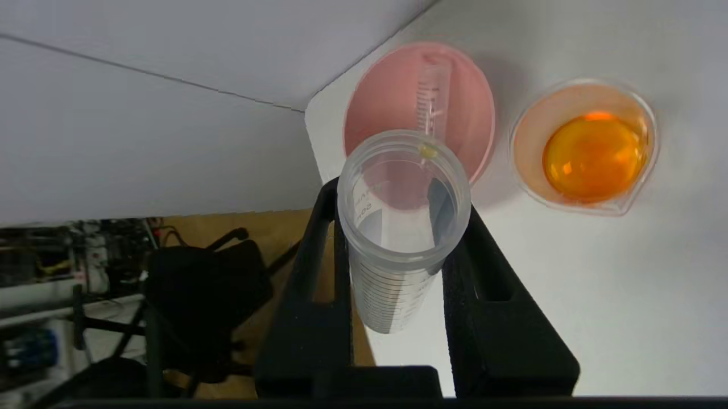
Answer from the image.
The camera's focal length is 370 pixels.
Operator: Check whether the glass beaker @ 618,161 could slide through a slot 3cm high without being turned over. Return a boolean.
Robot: false
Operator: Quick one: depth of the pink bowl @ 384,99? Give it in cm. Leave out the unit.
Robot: 37.3
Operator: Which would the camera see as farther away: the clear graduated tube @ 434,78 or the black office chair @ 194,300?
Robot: black office chair
